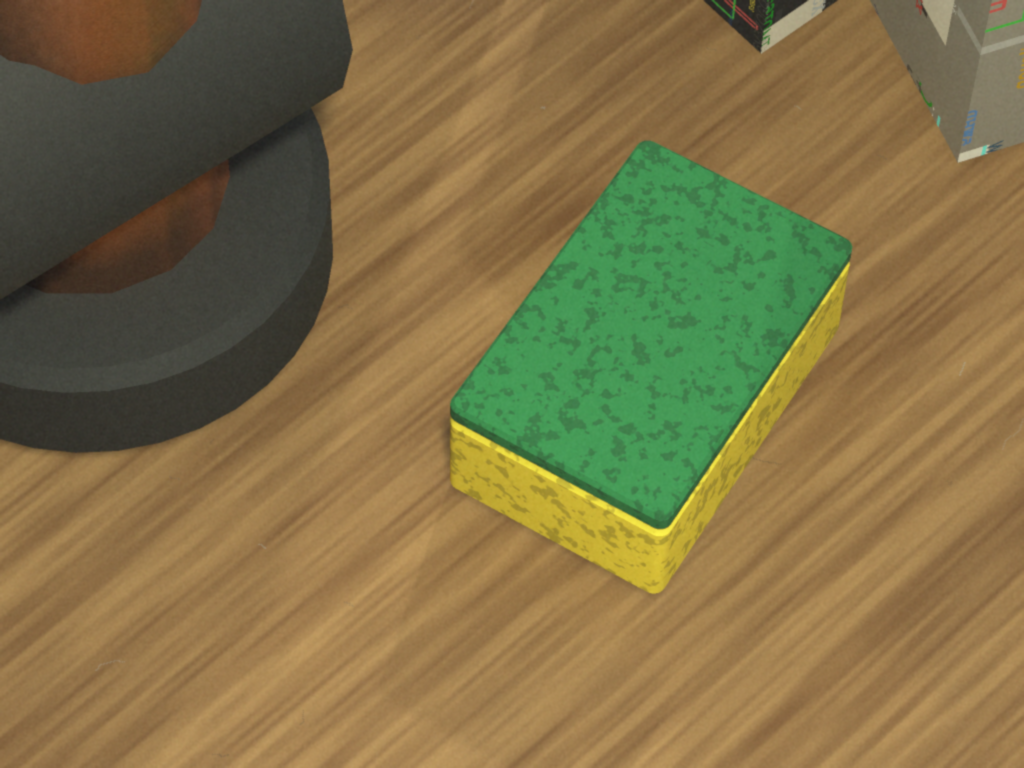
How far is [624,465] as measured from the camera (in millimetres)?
795

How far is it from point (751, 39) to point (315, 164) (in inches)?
5.05

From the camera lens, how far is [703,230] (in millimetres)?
829

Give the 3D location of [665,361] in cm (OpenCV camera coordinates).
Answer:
(3.5, -0.5, 81.0)

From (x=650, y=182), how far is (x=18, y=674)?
0.186m

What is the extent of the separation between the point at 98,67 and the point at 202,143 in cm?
3.8

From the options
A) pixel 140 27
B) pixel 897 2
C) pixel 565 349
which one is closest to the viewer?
pixel 140 27

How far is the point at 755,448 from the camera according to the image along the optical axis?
83.6 cm

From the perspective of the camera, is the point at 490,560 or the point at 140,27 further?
the point at 490,560

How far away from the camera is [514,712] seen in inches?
31.65

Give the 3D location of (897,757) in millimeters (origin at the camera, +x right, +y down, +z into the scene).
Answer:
(87, 84, 799)

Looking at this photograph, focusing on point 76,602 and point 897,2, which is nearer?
point 76,602

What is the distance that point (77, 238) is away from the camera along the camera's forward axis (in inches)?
30.41

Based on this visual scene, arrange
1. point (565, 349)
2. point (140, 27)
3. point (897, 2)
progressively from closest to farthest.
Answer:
point (140, 27) → point (565, 349) → point (897, 2)

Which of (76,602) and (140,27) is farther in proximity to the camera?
(76,602)

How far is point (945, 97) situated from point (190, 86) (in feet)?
0.697

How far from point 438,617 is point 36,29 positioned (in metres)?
0.174

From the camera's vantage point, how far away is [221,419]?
2.767 feet

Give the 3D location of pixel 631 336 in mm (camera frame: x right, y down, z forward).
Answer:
(27, -11, 813)

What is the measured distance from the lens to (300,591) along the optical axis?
0.819 m

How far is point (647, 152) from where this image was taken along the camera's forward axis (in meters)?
0.840

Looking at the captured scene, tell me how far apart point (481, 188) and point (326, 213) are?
0.056m

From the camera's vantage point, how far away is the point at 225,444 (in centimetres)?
84.0
